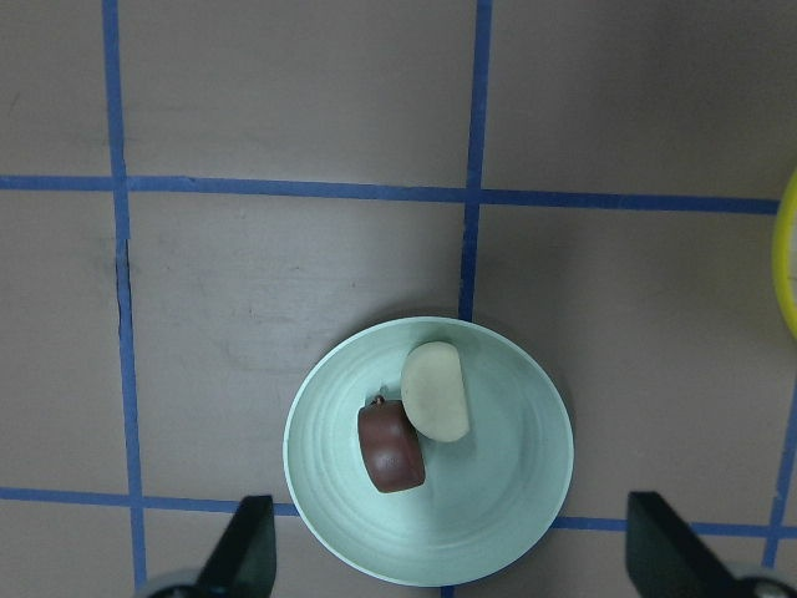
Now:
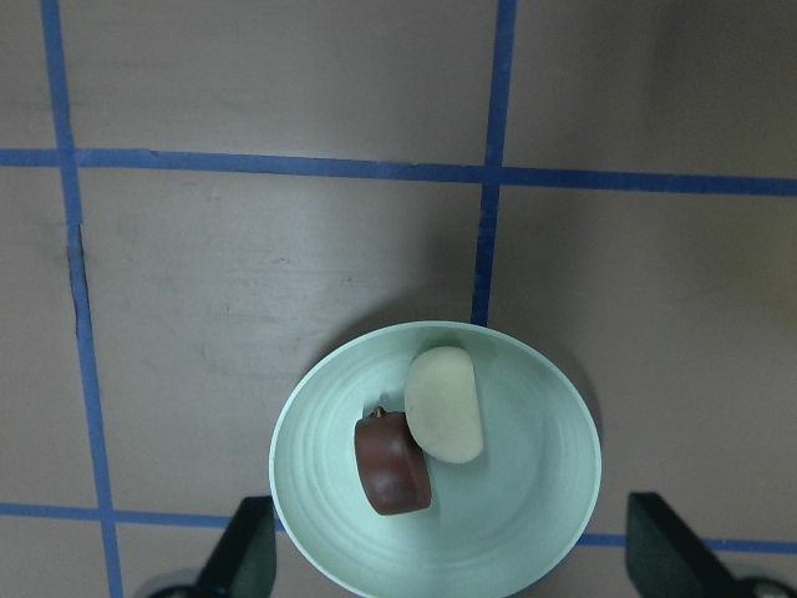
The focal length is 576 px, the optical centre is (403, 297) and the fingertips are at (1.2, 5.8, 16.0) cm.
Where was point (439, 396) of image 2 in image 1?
[430, 381]
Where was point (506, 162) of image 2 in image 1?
[484, 185]
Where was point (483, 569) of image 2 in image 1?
[473, 549]
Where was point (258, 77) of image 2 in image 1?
[280, 118]
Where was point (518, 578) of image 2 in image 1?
[503, 556]
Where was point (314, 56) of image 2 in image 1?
[326, 101]
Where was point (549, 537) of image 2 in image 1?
[530, 517]
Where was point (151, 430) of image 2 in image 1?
[180, 421]
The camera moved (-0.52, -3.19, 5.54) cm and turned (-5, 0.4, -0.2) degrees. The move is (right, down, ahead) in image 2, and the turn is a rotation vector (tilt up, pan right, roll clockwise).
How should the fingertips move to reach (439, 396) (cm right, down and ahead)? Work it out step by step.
In image 1: (430, 381)
Lens distortion: small
With the camera's turn undone = (430, 381) rotated by (5, -0.4, 0.2) degrees = (426, 330)
Parallax in y = 330 - 396 = -66 px
Pixels from centre = 330 - 297 = 33 px
Depth = (focal length × move down - pixels from centre × move ahead) / parallax = (576 × (-3.19) - 33 × 5.54) / (-66) = (-1837.44 - 182.82) / (-66) = -2020.26 / (-66) = 30.6 cm
Right of the camera = (x - centre x) × depth / focal length = (439 - 403) × 30.6 / 576 = 1.9 cm
Down from the camera = (y - centre y) × depth / focal length = (396 - 297) × 30.6 / 576 = 5.3 cm
From the fingertips = (right, down, depth) - fingertips = (1.9, 5.3, 30.6) - (1.2, 5.8, 16.0) = (0.7, -0.5, 14.6) cm
Is that point where the fingertips would close? no
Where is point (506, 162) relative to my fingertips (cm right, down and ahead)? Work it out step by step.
In image 1: (484, 185)
Lens distortion: small
With the camera's turn undone = (484, 185) rotated by (5, -0.4, 0.2) degrees = (482, 132)
Parallax in y = 132 - 162 = -30 px
Pixels from centre = 132 - 297 = -165 px
Depth = (focal length × move down - pixels from centre × move ahead) / parallax = (576 × (-3.19) - (-165) × 5.54) / (-30) = (-1837.44 - (-914.1)) / (-30) = -923.34 / (-30) = 30.8 cm
Right of the camera = (x - centre x) × depth / focal length = (506 - 403) × 30.8 / 576 = 5.5 cm
Down from the camera = (y - centre y) × depth / focal length = (162 - 297) × 30.8 / 576 = -7.2 cm
From the fingertips = (right, down, depth) - fingertips = (5.5, -7.2, 30.8) - (1.2, 5.8, 16.0) = (4.3, -13.0, 14.8) cm
Is that point where the fingertips would close? no
